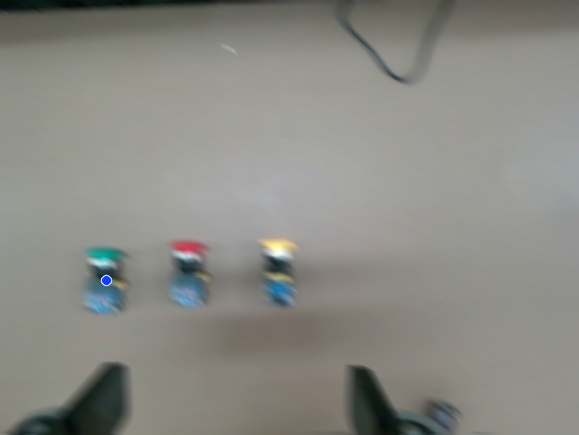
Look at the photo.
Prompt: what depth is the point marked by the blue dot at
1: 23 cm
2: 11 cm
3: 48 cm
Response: 3

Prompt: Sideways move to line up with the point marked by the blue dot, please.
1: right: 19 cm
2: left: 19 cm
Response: 2

